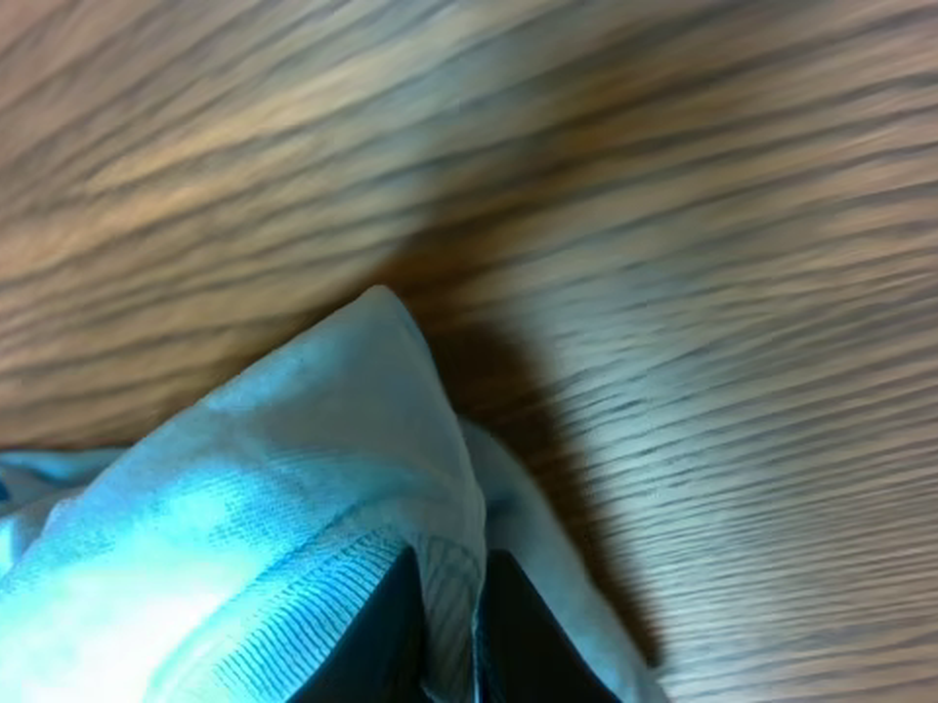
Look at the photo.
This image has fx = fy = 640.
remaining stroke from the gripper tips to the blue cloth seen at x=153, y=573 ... 15 mm
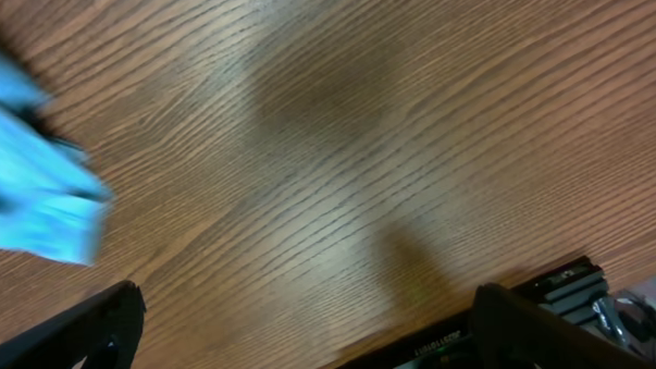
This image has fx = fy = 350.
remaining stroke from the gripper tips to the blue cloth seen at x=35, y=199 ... 159 mm
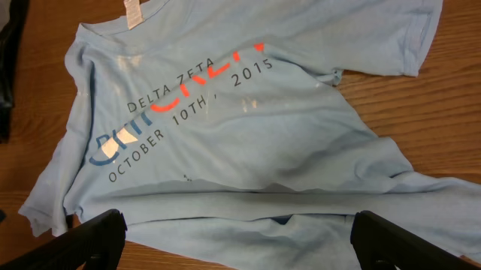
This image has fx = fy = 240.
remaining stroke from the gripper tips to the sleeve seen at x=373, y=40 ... 242 mm
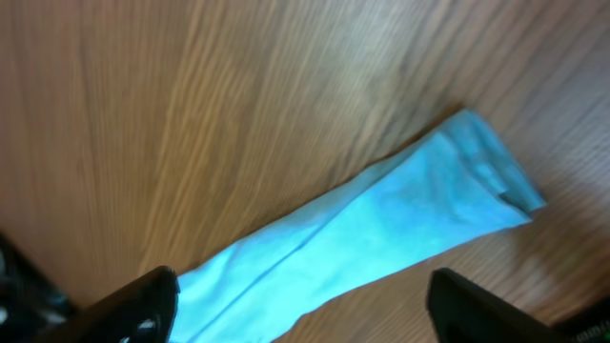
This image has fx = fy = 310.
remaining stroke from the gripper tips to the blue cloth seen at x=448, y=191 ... 119 mm
